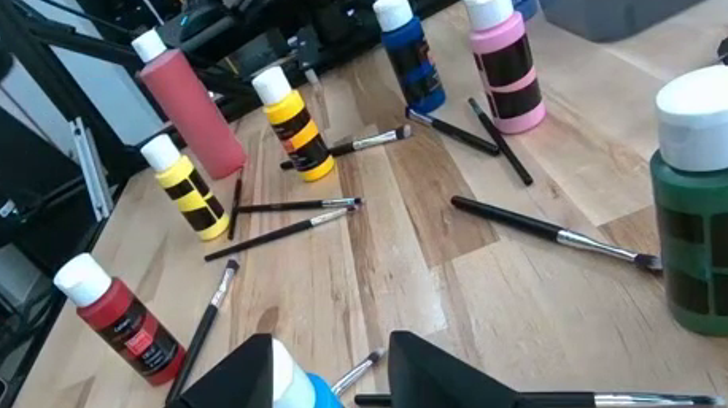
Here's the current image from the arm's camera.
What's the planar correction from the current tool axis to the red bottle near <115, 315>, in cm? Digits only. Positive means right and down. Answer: [-12.0, +8.7]
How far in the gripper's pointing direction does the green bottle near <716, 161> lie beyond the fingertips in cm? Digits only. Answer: 6.2
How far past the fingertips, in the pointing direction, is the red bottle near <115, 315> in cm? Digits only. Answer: 19.1
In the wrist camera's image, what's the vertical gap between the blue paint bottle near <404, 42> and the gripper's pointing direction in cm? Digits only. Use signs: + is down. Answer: -7.7
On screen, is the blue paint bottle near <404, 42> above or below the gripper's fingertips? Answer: above
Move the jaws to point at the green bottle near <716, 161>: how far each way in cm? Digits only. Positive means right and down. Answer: [+12.0, -3.0]
